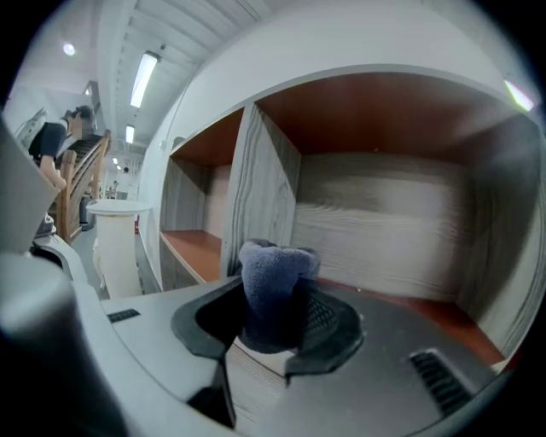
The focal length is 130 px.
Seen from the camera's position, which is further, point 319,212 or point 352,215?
point 319,212

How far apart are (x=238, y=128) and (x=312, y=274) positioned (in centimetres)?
19.5

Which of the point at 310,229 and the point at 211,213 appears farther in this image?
the point at 211,213

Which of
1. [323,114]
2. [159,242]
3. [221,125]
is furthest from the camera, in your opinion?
[159,242]

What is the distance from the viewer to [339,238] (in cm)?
18.3

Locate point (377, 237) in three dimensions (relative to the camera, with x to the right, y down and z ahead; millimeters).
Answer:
(150, 32, 152)

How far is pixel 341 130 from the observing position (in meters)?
0.13

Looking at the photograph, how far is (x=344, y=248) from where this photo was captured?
178 millimetres

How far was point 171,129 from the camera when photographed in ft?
2.83

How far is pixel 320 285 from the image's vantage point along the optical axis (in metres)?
0.07

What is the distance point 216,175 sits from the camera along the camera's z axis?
1.171ft

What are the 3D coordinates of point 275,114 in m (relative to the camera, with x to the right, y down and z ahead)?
(0.003, -0.112, 0.123)

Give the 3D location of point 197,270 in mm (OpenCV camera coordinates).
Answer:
(-104, 78, 156)

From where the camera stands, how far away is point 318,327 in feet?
0.19

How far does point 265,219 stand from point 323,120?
0.437 feet

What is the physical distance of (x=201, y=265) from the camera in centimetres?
17.4

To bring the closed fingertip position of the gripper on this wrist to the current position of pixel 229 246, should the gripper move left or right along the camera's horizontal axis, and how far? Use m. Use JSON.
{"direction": "left", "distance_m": 0.032}

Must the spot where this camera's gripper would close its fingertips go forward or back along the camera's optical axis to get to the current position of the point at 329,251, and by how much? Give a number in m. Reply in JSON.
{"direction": "forward", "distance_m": 0.083}

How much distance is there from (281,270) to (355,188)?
17.2cm

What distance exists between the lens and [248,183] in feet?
0.40

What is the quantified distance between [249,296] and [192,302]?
37 millimetres

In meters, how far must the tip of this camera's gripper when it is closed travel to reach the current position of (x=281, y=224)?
0.09

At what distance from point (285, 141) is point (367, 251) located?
0.645 feet

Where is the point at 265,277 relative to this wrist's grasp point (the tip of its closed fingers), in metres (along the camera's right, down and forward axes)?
(0.003, -0.015, -0.034)

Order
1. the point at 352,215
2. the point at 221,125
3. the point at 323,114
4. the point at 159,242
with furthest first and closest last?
the point at 159,242 > the point at 352,215 > the point at 221,125 > the point at 323,114

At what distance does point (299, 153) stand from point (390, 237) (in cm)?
19.5
